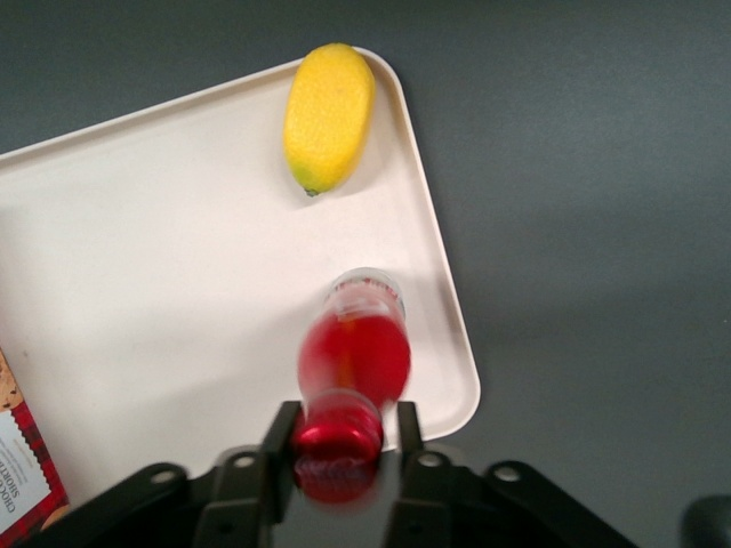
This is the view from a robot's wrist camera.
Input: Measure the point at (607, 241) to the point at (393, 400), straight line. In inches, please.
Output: roughly 8.8 inches
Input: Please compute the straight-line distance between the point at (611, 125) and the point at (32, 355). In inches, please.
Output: roughly 17.2 inches
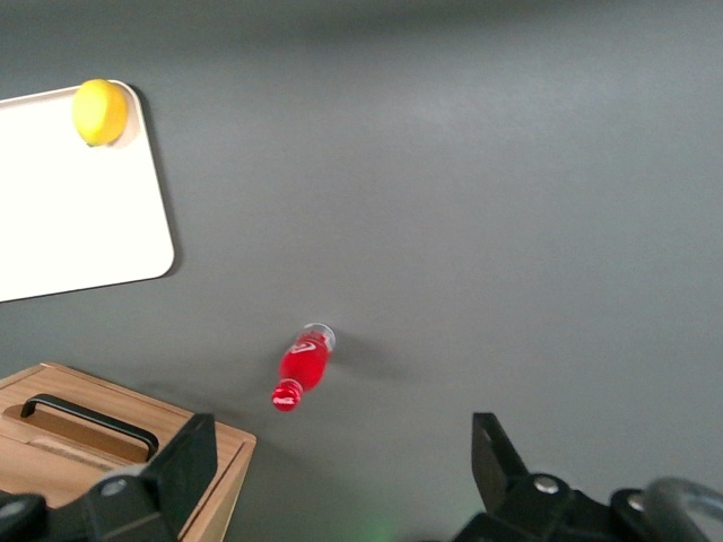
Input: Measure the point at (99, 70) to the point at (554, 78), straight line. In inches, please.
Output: roughly 23.9 inches
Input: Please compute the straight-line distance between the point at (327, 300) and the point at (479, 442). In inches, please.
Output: roughly 19.8 inches
